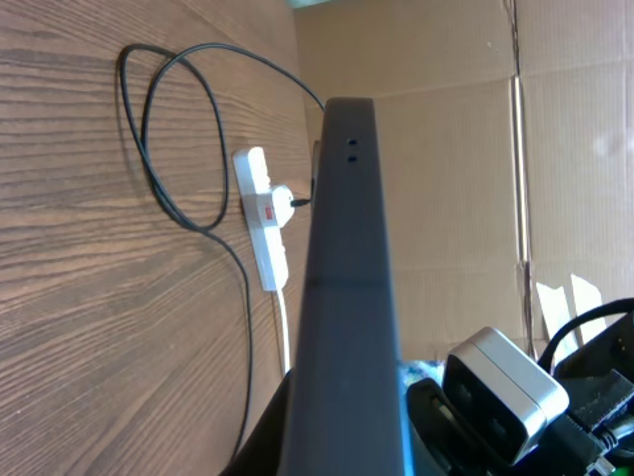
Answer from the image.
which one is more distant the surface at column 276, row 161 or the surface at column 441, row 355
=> It would be the surface at column 441, row 355.
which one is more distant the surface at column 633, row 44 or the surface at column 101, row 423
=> The surface at column 633, row 44 lies farther out.
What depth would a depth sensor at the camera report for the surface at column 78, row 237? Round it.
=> 31 centimetres, roughly.
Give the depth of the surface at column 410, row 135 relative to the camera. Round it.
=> The depth is 91 centimetres.
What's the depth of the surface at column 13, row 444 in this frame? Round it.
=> Maybe 25 centimetres.
